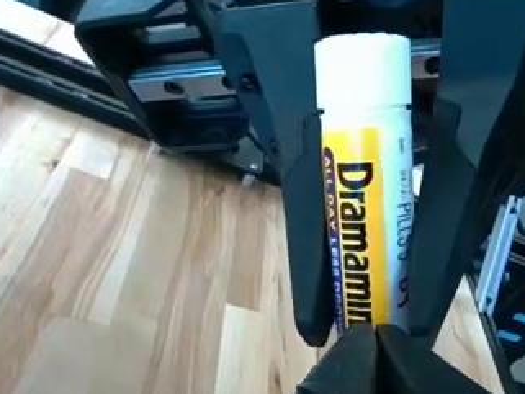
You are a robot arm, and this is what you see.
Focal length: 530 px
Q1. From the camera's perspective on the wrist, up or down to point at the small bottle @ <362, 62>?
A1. Up.

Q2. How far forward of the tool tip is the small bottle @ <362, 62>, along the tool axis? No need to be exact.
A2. 21 mm.

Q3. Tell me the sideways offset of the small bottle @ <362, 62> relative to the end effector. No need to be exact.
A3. 5 mm to the left.

